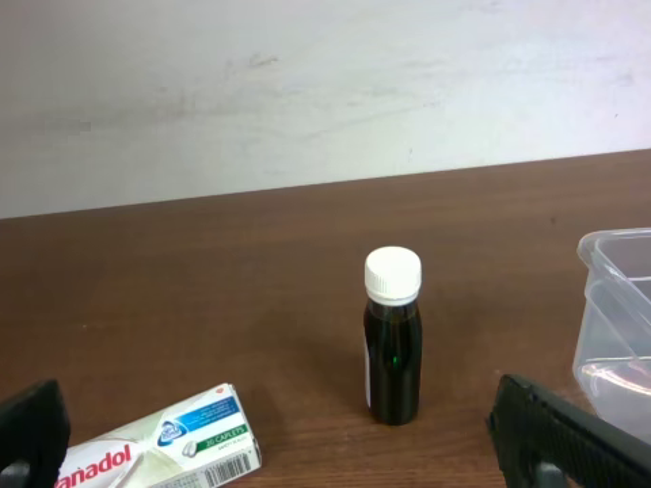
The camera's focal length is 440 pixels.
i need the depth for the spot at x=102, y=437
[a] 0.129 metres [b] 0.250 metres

b

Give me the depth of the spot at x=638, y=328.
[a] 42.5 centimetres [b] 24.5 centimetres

b

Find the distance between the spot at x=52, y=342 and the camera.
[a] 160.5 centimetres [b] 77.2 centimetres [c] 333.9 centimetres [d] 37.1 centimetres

d

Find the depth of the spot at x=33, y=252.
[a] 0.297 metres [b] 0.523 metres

b

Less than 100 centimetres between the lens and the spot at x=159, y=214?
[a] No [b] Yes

b

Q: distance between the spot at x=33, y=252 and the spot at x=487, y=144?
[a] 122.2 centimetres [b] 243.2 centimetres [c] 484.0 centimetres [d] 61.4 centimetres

d

